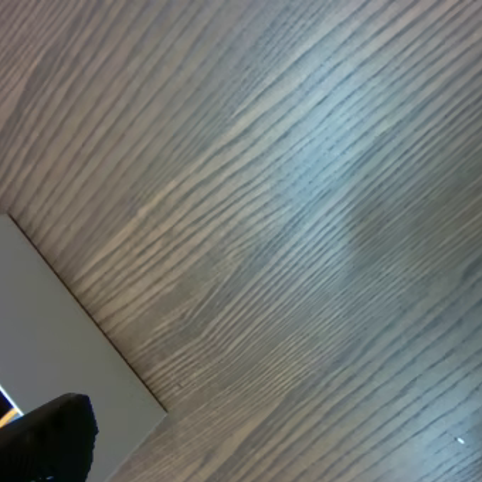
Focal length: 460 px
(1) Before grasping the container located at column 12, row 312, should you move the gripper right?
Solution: No
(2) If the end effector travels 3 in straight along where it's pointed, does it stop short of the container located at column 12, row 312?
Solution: Yes
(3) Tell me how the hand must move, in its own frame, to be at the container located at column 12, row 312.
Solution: 7.3 in to the left, 3.2 in down and 6.8 in forward
